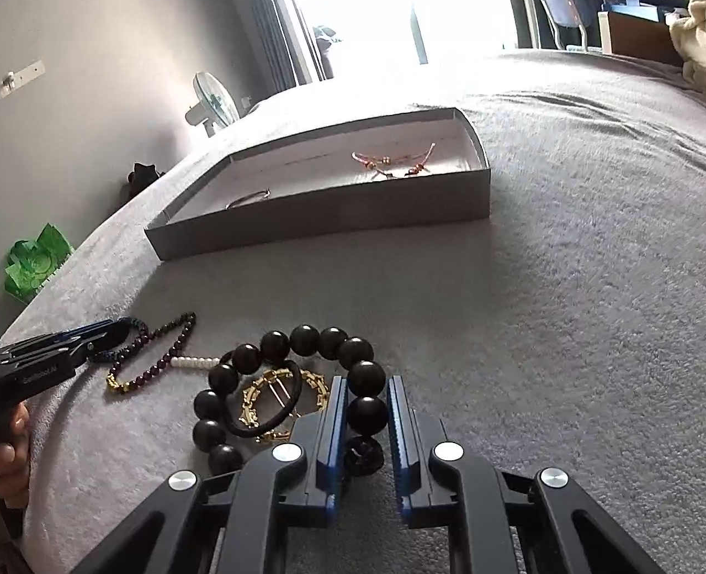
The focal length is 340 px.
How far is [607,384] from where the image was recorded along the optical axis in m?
0.104

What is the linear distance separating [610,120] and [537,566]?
502 mm

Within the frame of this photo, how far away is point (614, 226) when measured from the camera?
171 millimetres

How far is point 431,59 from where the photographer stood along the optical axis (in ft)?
7.246

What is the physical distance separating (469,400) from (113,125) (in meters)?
1.897

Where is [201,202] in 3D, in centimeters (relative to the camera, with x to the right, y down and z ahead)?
(-17.4, -9.9, 35.7)

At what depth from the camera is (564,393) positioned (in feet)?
0.360

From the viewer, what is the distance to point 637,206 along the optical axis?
0.179 meters

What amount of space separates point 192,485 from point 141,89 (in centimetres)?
206.3

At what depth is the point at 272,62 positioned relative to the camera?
83.45 inches

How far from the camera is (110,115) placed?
1224 millimetres

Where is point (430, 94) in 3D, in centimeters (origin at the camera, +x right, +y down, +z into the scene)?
(13.9, -35.8, 54.7)

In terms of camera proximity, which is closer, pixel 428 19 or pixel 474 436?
pixel 474 436

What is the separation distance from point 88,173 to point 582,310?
70.46 inches

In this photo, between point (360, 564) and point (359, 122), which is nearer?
point (360, 564)

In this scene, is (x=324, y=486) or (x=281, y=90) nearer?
(x=324, y=486)

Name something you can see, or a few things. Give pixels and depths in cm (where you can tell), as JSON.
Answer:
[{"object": "green bag", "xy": [36, 263]}, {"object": "large black bead bracelet", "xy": [303, 341]}, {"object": "black hair tie", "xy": [257, 430]}, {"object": "gold hair clip", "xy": [257, 392], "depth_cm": 14.0}]

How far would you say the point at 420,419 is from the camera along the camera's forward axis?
89 millimetres
